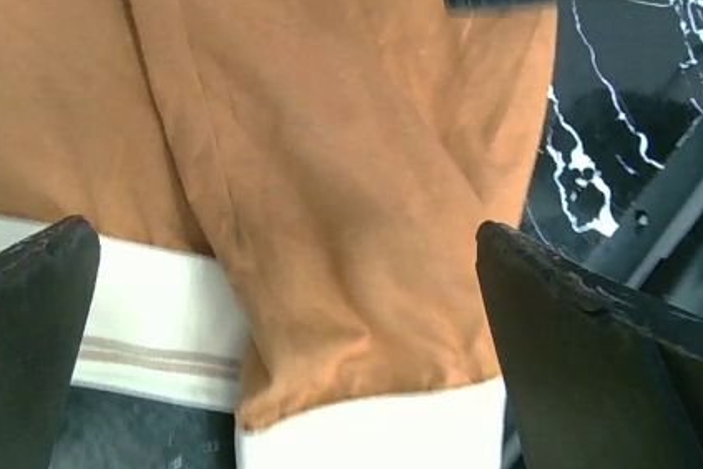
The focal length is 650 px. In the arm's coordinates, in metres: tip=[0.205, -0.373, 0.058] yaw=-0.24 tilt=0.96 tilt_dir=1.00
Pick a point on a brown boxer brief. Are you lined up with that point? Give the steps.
Brown boxer brief: at (142, 5)
Where the gripper would land if lowered straight down: (235, 228)
Gap right in the image ≈ -0.027 m
Gap up in the image ≈ 0.060 m
Image right, in the arm's axes = (cos(yaw), sin(yaw)) = (cos(-0.24), sin(-0.24)) = (0.971, -0.238)
Image up, in the arm's axes = (-sin(yaw), cos(yaw)) = (0.238, 0.971)
Move = gap right × image right + gap up × image up = -0.027 × (0.971, -0.238) + 0.060 × (0.238, 0.971) = (-0.012, 0.065) m
Target = tip + move = (0.205, -0.373) + (-0.012, 0.065) = (0.193, -0.308) m
Distance to move = √((-0.012)² + 0.065²) = 0.066 m
Lined up (within 0.02 m)? 0.066 ≥ 0.02, so no
